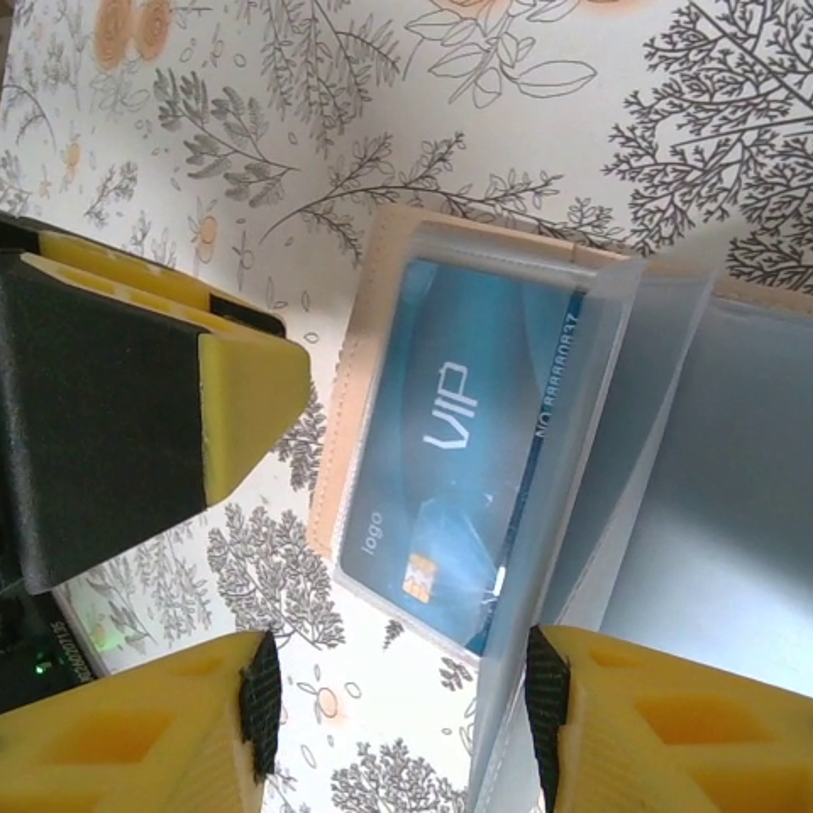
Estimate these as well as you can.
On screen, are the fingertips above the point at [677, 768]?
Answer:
Yes.
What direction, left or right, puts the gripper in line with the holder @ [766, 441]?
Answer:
Right.
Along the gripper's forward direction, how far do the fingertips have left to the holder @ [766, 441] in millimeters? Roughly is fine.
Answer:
39 mm.
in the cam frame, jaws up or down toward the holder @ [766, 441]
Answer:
Up.
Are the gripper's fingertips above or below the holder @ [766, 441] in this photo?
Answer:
Below.
